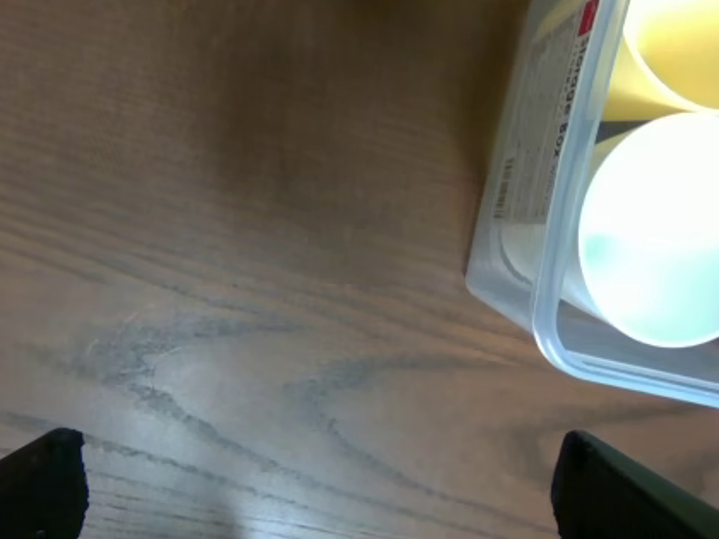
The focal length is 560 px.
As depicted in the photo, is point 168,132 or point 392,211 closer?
point 168,132

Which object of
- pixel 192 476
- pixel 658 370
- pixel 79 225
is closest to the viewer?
pixel 658 370

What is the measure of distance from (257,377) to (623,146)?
177 millimetres

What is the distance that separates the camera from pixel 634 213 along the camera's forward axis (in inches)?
7.74

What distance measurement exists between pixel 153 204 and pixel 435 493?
0.197 metres

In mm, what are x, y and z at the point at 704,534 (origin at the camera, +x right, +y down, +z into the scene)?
(38, 30, 65)

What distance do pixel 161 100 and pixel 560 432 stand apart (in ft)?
0.830

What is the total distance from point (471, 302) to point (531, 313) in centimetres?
10.1

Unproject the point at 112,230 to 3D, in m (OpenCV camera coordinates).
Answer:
(-0.111, -0.018, 0.241)

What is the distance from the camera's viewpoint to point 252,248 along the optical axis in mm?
254

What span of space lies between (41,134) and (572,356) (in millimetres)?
228

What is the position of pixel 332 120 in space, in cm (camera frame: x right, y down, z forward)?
(-1.3, -6.8, 25.5)

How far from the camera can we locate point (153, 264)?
24.6 cm

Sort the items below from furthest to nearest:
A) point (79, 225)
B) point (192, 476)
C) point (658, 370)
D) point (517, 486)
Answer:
point (517, 486) > point (192, 476) > point (79, 225) > point (658, 370)

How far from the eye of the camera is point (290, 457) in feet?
0.880

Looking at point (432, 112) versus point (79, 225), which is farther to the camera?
point (432, 112)

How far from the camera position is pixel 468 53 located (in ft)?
0.868

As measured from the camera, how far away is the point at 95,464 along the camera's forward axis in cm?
25.0

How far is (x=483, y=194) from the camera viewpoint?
27.2 centimetres

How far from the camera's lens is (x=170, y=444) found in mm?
256

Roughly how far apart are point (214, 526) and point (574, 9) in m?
0.265

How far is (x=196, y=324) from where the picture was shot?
0.830 feet

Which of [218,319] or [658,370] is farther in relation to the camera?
[218,319]
